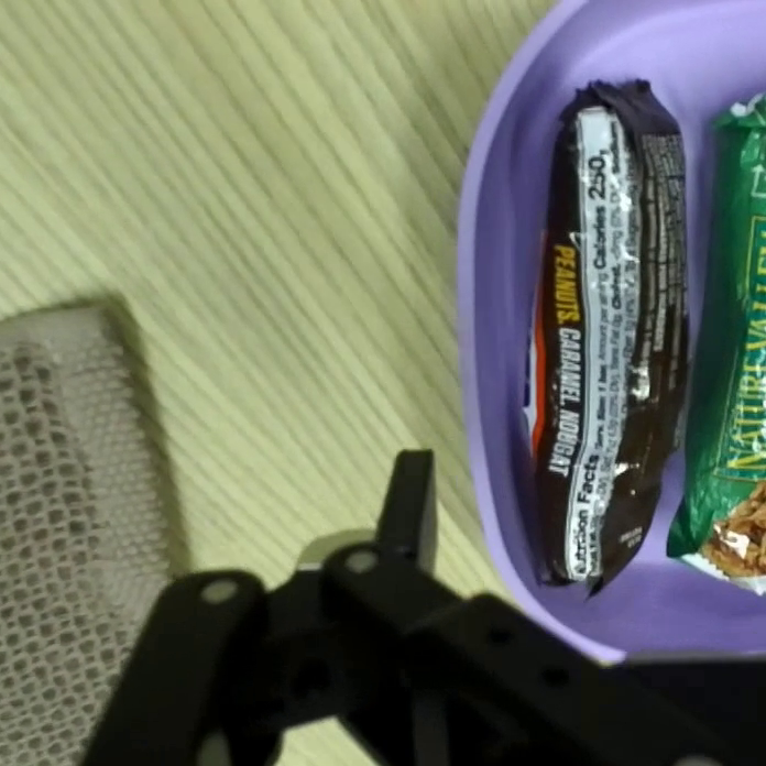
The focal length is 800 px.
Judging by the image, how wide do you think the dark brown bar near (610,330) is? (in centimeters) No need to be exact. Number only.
4
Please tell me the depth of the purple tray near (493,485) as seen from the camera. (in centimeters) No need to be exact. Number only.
20
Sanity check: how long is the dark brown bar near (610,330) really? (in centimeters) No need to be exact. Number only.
13
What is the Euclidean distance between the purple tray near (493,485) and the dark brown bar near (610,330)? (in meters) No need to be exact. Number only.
0.05
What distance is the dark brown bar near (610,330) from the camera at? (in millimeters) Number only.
184
